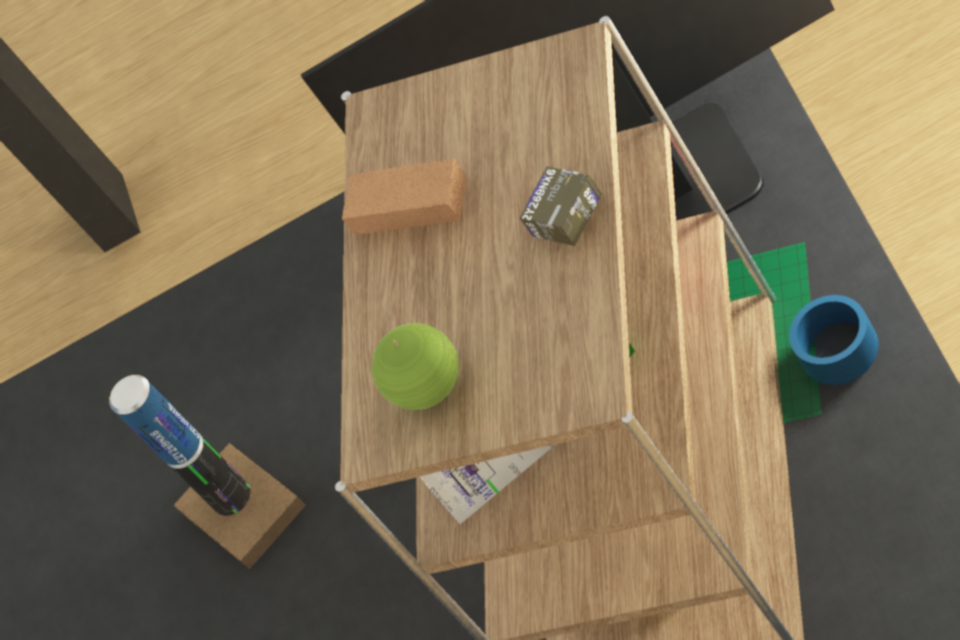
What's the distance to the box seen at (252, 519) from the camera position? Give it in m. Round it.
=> 3.3
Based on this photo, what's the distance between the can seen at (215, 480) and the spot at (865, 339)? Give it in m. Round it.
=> 0.8
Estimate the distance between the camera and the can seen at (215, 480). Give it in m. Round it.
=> 3.3
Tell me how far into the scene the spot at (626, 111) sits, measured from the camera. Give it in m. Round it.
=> 3.2
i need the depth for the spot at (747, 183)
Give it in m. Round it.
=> 3.3
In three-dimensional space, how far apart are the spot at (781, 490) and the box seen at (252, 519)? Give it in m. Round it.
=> 0.7
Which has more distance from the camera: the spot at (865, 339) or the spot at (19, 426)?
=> spot at (19, 426)
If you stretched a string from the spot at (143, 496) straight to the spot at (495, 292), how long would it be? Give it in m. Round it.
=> 0.9
